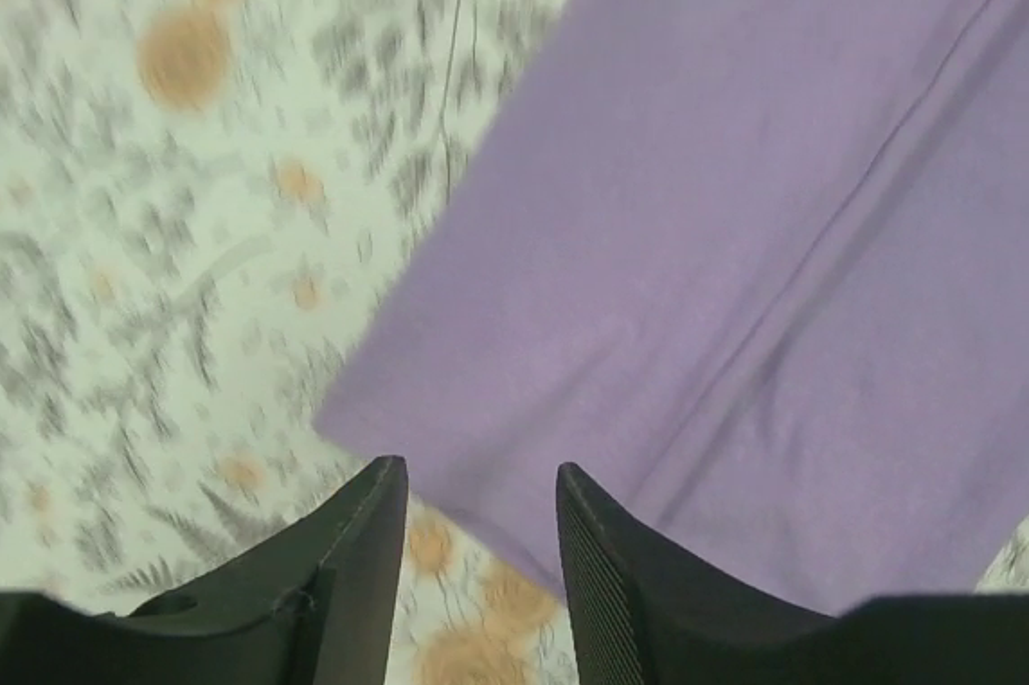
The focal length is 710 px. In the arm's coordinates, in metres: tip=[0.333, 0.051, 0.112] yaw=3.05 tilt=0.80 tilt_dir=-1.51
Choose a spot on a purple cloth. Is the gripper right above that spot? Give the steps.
Purple cloth: at (742, 268)
Spot straight below the gripper: (527, 413)
Gap right in the picture ~ 0.073 m
Gap up in the picture ~ 0.052 m
Picture right, in the arm's axes = (cos(yaw), sin(yaw)) = (cos(3.05), sin(3.05)) = (-0.996, 0.091)
Picture up, in the arm's axes = (-sin(yaw), cos(yaw)) = (-0.091, -0.996)
Move = gap right * picture right + gap up * picture up = 0.073 * (-0.996, 0.091) + 0.052 * (-0.091, -0.996) = (-0.077, -0.045) m
Goal = tip + move = (0.333, 0.051) + (-0.077, -0.045) = (0.256, 0.006) m
Distance to move = sqrt((-0.077)**2 + (-0.045)**2) = 0.089 m
Lined up (within 0.02 m)? 0.089 >= 0.02, so no
